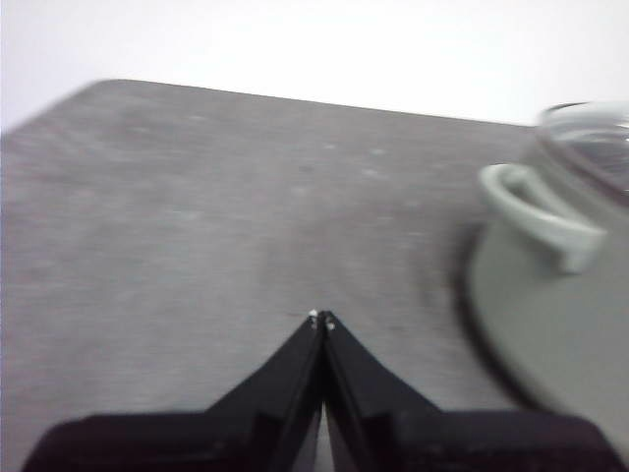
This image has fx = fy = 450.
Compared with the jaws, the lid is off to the right.
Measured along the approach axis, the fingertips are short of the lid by 20 cm.
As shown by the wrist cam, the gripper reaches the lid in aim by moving up.
